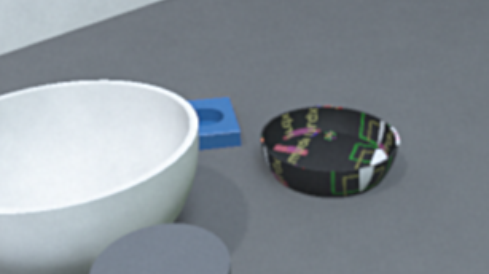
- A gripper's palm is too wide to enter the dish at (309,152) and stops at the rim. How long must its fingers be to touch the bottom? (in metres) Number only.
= 0.020
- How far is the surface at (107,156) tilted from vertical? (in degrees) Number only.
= 34
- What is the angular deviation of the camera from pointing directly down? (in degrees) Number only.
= 62
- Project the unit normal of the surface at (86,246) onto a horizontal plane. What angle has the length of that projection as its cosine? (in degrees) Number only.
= 13
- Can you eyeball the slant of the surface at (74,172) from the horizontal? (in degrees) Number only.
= 49
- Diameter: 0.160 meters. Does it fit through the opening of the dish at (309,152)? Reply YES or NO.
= NO
